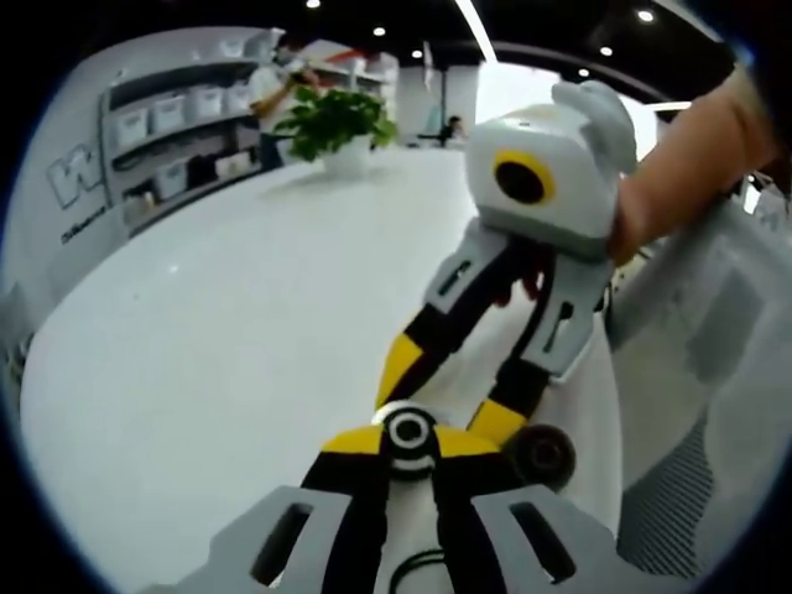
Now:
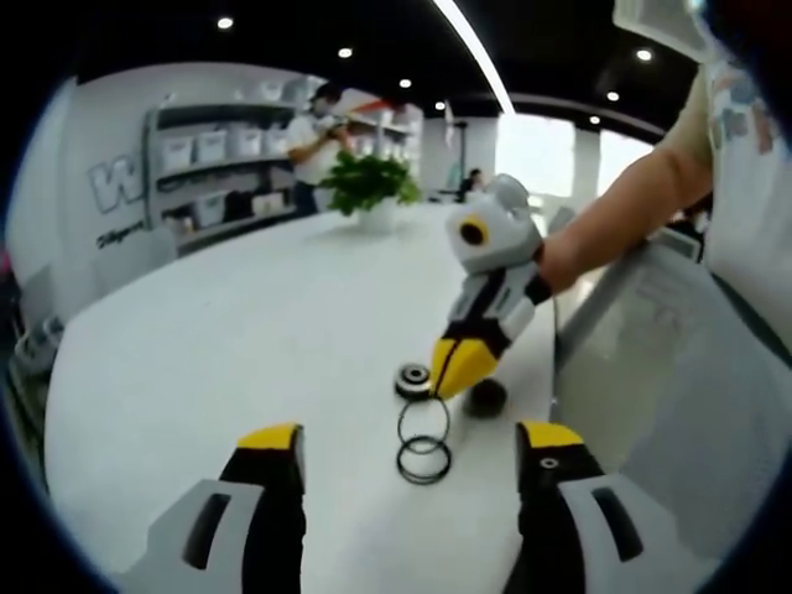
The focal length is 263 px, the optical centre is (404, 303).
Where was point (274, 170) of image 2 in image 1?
[238, 129]
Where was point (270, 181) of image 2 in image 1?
[235, 141]
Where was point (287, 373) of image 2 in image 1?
[206, 411]
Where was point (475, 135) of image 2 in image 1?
[455, 83]
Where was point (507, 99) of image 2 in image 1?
[490, 48]
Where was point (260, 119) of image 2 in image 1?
[221, 79]
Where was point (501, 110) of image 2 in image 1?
[483, 59]
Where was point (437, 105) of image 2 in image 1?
[414, 54]
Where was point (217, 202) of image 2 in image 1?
[178, 170]
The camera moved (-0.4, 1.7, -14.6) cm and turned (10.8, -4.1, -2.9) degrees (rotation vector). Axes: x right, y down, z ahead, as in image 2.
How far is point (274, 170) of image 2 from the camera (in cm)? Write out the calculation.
In image 1: (238, 129)
Lens distortion: too large to triangulate
Depth by eye: about 231.5 cm
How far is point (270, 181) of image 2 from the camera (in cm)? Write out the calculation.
In image 1: (235, 141)
Lens distortion: too large to triangulate
Depth by eye: about 234.5 cm
